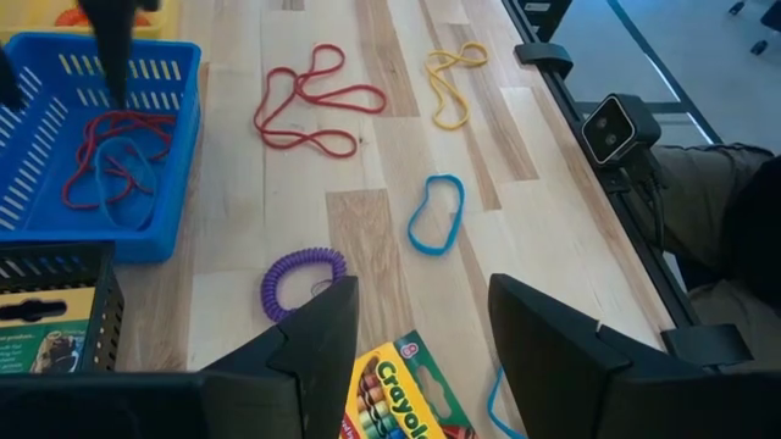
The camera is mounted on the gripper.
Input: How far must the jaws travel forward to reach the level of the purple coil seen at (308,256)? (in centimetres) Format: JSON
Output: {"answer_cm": 13.8}
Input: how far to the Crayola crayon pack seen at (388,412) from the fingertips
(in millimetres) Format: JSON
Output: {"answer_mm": 133}
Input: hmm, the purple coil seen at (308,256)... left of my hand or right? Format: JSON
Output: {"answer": "left"}
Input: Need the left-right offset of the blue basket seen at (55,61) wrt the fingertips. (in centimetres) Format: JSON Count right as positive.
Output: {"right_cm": -23.9}
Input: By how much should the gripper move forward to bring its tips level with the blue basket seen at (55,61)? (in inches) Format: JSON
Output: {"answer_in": 7.4}
